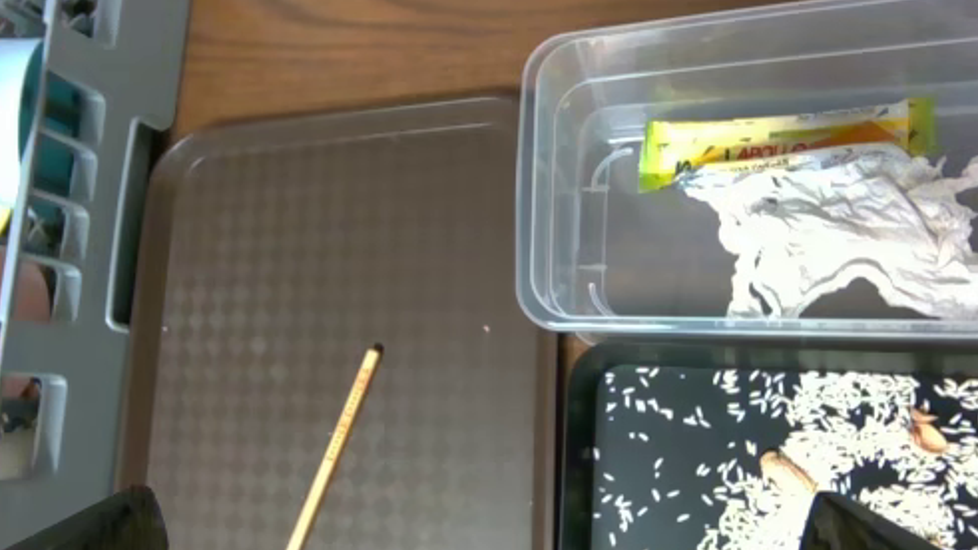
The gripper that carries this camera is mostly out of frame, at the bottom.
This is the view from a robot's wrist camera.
### how far do the fingers have to go forward to get to the black tray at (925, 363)
Use millimeters.
Still 200 mm.

### Looking at the image, does the black tray sit to the right of the end effector?
Yes.

